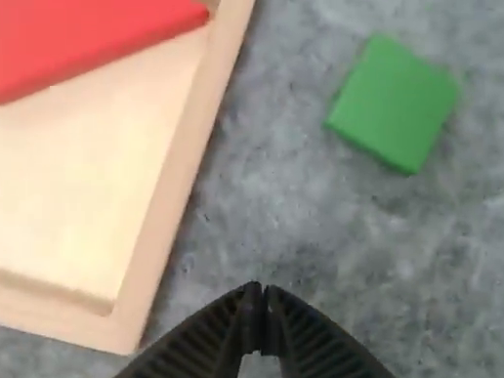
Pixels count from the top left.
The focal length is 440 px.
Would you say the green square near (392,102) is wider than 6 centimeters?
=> No
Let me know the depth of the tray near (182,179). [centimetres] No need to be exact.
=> It's about 14 centimeters away.
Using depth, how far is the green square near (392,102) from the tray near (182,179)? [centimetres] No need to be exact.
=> It comes to 7 centimeters.
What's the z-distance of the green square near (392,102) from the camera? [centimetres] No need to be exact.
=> Somewhere near 15 centimeters.
